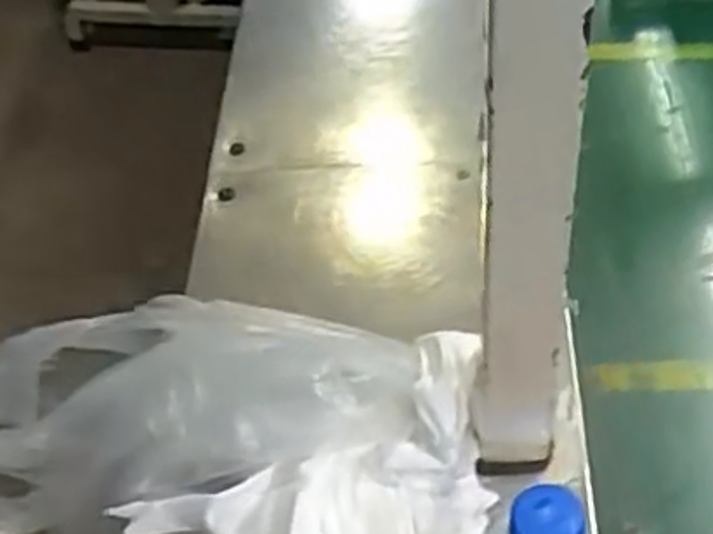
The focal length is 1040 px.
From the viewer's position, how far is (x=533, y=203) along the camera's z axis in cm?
45.8

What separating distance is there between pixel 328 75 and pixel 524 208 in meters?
0.484

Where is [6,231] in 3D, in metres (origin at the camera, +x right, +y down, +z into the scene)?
(-0.546, -0.056, 1.723)

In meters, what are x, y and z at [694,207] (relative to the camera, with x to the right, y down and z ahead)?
(0.262, -0.047, 0.786)

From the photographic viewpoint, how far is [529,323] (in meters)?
0.521

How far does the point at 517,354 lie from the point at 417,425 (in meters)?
0.100

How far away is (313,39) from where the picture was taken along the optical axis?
0.956 metres

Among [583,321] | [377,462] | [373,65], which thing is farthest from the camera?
[373,65]

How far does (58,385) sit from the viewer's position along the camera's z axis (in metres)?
0.820

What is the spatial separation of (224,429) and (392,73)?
0.395 m

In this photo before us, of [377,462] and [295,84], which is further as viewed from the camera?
[295,84]

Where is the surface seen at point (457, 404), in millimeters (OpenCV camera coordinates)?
(58, 79, 599)

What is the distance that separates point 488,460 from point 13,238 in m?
1.271

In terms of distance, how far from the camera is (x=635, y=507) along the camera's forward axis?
24.54 inches

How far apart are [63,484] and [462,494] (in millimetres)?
313

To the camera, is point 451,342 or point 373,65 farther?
point 373,65

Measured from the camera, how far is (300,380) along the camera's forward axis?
579 mm

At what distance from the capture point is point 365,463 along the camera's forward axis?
2.008ft

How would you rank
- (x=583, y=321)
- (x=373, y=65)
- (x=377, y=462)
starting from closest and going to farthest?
(x=377, y=462) → (x=583, y=321) → (x=373, y=65)

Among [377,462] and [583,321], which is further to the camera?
[583,321]

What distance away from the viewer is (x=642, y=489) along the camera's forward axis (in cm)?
63.1

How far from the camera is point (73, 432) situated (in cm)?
70.4

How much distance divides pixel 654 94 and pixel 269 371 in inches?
18.24
